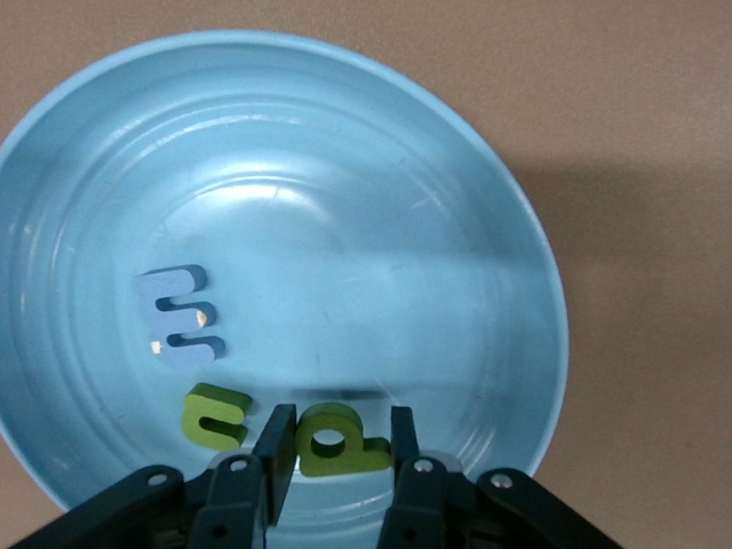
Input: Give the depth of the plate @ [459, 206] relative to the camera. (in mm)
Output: 142
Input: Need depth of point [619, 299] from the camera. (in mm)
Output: 156
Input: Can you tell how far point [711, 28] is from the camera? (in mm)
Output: 131
